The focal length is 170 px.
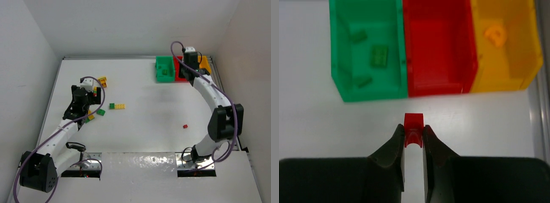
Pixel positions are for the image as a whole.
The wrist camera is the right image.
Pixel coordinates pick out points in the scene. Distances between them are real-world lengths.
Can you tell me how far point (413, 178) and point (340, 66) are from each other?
251mm

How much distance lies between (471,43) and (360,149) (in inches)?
11.34

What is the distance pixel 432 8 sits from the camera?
0.32m

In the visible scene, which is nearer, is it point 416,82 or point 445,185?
point 445,185

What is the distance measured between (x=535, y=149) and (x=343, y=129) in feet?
1.34

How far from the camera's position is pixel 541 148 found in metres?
0.36

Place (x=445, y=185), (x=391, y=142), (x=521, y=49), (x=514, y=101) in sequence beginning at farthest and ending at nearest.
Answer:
(x=514, y=101)
(x=521, y=49)
(x=391, y=142)
(x=445, y=185)

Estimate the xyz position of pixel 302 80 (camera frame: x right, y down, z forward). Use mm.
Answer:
(-232, -44, 335)

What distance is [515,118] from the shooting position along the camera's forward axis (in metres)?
0.36

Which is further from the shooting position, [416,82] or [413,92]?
[416,82]

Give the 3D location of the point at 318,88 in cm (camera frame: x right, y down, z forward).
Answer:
(-19.8, -2.9, 33.6)

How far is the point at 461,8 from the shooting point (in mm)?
309

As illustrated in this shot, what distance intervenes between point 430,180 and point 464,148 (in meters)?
0.30

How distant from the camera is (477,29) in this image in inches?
11.26

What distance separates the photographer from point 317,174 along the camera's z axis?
0.03 metres

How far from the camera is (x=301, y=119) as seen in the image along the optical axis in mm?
328

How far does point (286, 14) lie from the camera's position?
1.131ft
